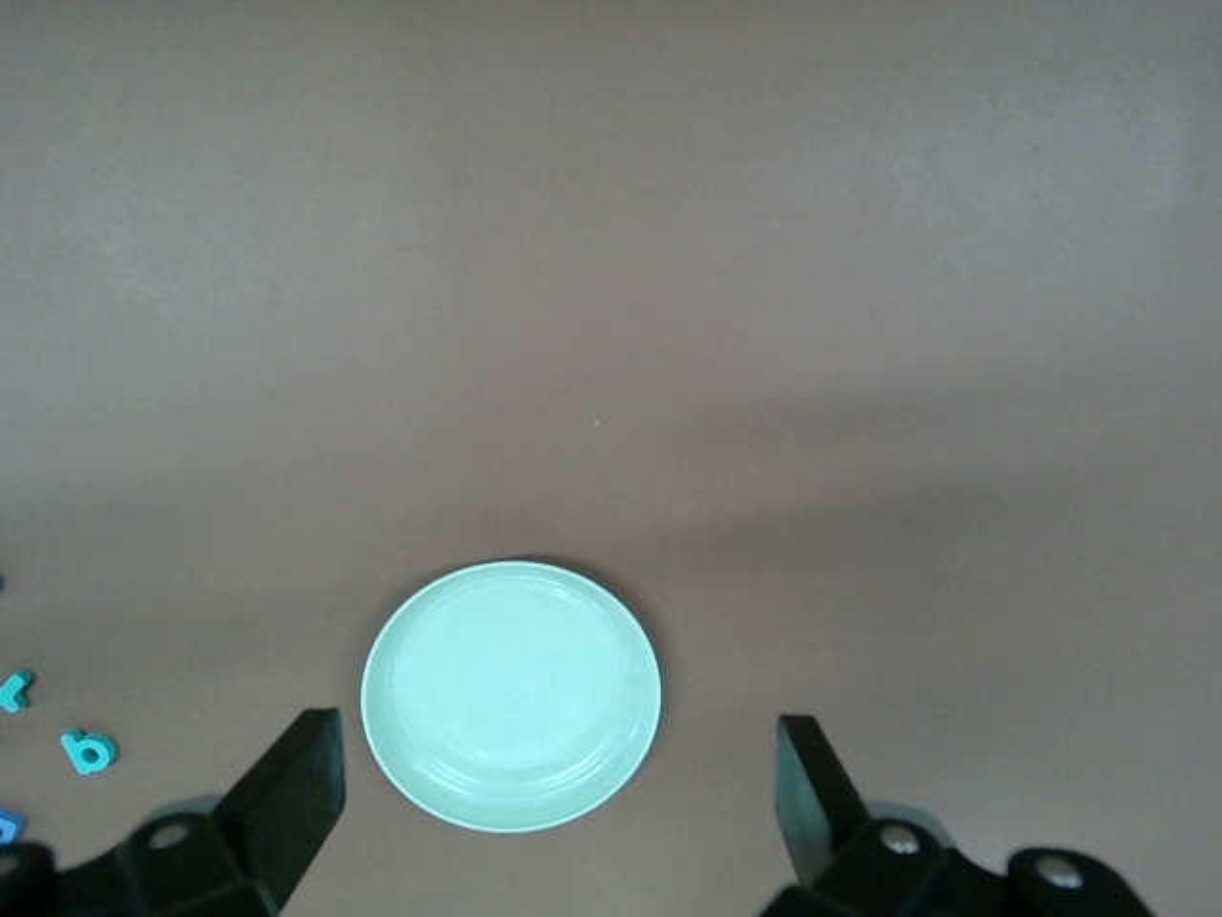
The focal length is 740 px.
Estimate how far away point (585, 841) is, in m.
0.55
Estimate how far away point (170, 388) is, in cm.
45.7
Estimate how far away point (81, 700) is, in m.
0.49
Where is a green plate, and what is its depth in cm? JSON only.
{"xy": [510, 688], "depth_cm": 51.0}
